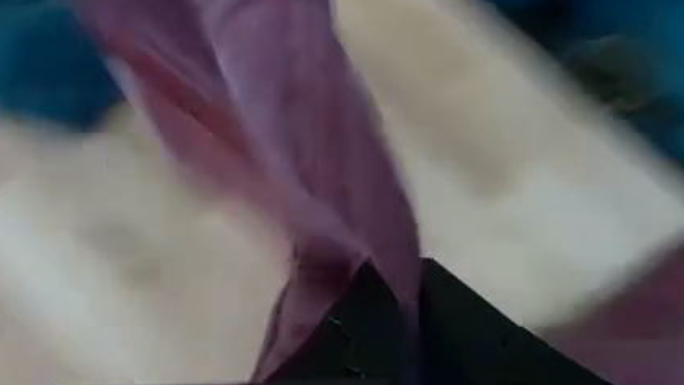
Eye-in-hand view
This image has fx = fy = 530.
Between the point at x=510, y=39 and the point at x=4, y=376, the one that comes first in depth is the point at x=4, y=376.
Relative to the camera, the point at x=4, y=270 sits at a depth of 30.4 cm.
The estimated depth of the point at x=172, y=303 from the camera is 30.3 cm.
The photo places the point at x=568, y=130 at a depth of 33.9 cm.
